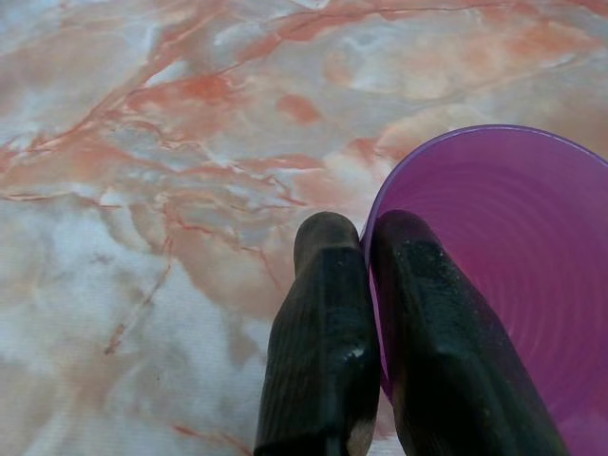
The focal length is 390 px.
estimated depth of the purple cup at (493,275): 14.4 cm.
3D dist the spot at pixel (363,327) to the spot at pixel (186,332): 12.2 cm.
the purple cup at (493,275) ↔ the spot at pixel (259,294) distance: 9.7 cm.
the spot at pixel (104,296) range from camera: 16.8 cm.
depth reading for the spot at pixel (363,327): 6.2 cm.
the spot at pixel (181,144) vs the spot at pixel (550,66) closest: The spot at pixel (181,144).
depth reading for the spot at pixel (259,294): 17.4 cm.
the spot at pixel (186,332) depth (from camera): 16.4 cm.
